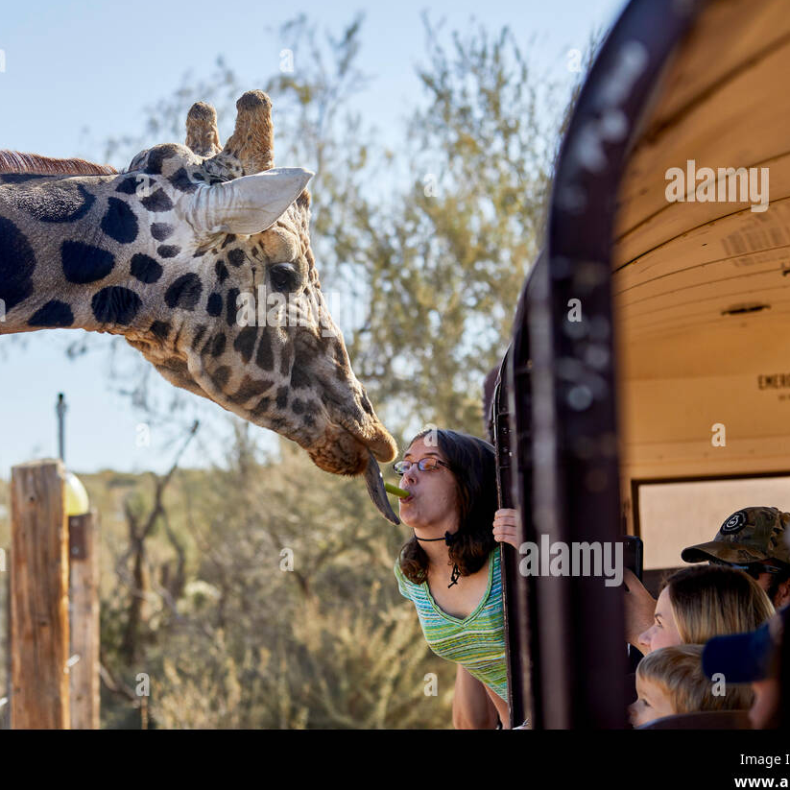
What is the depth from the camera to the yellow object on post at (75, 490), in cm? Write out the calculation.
Edge pixels: (71, 471), (74, 516)
True span parallel to the image plane ≈ 31.9 cm
Apparent span = sqrt((74 - 71)^2 + (516 - 471)^2) = 45 px
Focal length ≈ 990 px
Distance = focal length * true span / apparent span = 990 * 31.9 / 45 = 701.8 cm
